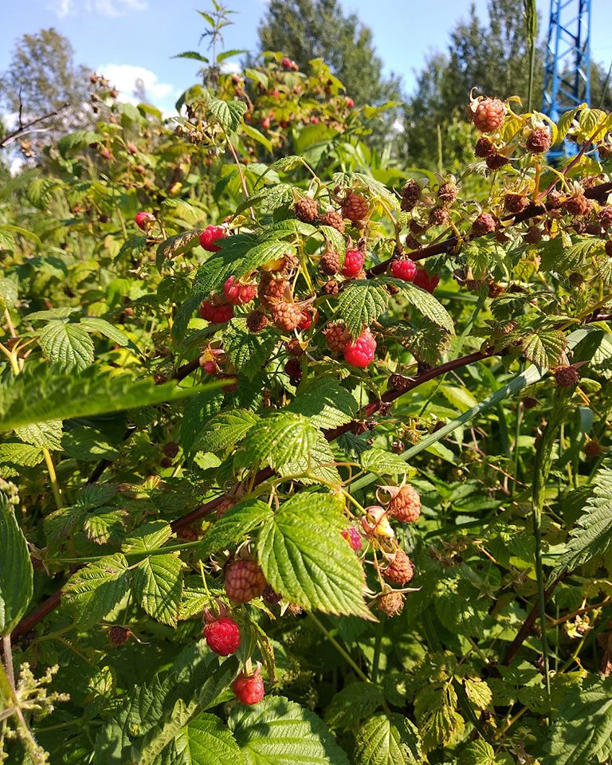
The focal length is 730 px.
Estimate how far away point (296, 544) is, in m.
0.243
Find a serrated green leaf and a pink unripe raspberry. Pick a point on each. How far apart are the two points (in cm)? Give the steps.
Serrated green leaf: at (310, 562), depth ≈ 24.1 cm
Pink unripe raspberry: at (244, 581), depth ≈ 25.9 cm
Gap in the image plane ≈ 2.6 cm
Depth gap = 25.9 − 24.1 = 1.8 cm
Straight-line distance = √(gap in the image plane² + depth gap²) = √(2.6² + 1.8²) = 3.2 cm
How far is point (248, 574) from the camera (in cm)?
25.9
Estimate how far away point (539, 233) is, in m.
0.373
